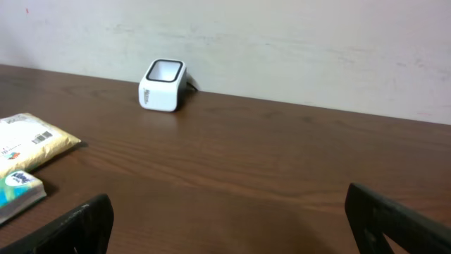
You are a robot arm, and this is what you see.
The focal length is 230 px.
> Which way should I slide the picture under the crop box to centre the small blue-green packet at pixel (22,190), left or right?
Right.
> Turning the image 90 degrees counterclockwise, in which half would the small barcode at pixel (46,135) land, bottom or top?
Bottom.
